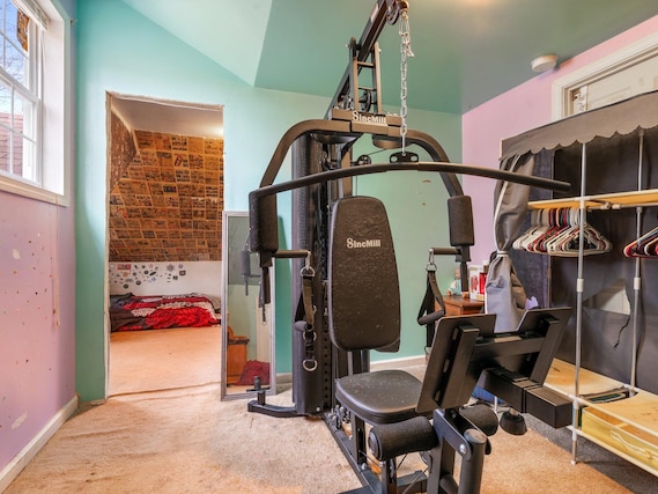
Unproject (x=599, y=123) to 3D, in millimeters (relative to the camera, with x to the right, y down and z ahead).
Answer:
(1397, -639, 1674)

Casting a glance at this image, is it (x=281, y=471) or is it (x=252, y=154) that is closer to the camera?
(x=281, y=471)

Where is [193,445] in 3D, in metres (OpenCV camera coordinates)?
(-0.80, 1.18, 1.97)

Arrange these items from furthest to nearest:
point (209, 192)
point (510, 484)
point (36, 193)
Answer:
point (209, 192) > point (36, 193) > point (510, 484)

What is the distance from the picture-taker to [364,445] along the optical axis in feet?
5.24

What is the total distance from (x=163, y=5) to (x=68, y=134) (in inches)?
43.2

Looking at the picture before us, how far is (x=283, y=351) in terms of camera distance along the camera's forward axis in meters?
2.83

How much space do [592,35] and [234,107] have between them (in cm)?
252

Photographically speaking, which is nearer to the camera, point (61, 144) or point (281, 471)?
point (281, 471)

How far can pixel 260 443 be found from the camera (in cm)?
198

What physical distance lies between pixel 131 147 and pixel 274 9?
3.03 m

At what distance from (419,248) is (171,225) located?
157 inches

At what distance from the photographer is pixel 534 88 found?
2550 millimetres

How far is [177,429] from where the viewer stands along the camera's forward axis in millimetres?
2145

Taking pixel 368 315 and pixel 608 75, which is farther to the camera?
pixel 608 75

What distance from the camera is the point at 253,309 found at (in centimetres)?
272

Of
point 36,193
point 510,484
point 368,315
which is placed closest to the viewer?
point 368,315

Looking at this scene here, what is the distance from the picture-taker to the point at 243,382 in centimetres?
266

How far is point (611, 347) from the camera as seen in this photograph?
6.71ft

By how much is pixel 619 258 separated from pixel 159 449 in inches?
118

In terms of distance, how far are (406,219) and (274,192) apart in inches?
90.2

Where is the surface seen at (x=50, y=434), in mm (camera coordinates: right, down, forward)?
(-1695, 1140, 2028)

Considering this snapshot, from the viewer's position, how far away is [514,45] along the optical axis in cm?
215
